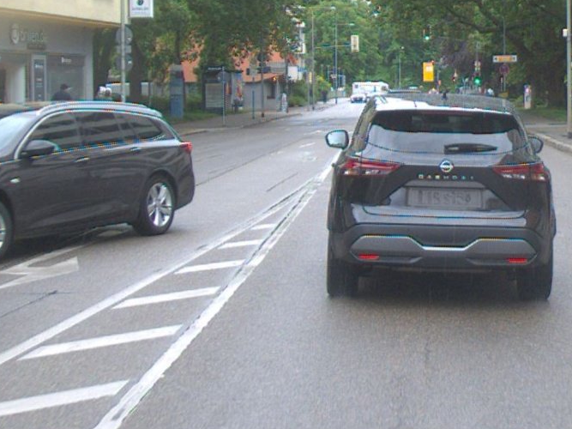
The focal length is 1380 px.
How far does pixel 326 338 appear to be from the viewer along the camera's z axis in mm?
10078

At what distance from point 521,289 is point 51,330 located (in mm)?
3438

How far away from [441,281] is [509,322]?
2.25 ft

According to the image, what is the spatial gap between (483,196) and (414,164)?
1.84 ft

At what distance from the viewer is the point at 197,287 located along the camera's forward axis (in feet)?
40.7

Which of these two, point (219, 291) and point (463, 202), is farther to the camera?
point (219, 291)

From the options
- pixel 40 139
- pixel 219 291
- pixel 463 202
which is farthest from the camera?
pixel 40 139

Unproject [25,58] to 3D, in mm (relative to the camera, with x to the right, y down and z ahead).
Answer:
(-8066, -4646, 44375)

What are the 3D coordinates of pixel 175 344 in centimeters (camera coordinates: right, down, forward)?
(-74, 84, 973)

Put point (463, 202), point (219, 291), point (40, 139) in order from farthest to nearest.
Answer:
1. point (40, 139)
2. point (219, 291)
3. point (463, 202)

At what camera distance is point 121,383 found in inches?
339

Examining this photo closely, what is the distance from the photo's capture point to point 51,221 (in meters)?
14.1

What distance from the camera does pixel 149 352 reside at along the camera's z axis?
9607 mm

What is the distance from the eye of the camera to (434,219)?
10.1 m

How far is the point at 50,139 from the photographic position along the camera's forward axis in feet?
48.4

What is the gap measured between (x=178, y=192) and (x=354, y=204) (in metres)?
6.31

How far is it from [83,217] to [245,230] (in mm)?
2805

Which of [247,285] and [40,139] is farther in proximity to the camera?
[40,139]

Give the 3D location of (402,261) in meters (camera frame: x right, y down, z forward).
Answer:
(0.85, 0.33, 10.09)

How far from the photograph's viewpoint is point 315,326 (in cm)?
1059

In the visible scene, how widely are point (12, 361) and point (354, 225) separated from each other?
2.53m

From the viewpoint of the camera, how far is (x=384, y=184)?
1013 centimetres
